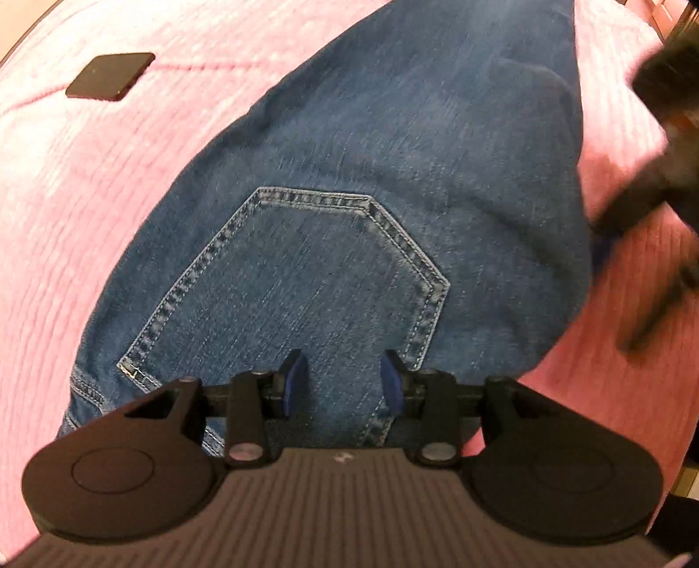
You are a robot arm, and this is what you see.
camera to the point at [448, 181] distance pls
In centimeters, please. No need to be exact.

Its depth is about 17 centimetres.

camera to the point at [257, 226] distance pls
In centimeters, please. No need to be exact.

Its depth is about 18 centimetres.

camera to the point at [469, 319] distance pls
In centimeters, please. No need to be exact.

Its depth is about 16 centimetres.

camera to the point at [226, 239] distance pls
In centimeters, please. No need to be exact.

Its depth is about 18 centimetres.

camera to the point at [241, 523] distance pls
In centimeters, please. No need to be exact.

Its depth is about 4 centimetres.

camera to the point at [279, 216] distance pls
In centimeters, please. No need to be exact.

Its depth is about 18 centimetres.

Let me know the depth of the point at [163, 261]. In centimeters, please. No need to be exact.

Around 18 centimetres.

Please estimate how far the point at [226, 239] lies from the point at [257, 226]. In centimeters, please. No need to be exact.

Straight line: 2 centimetres.

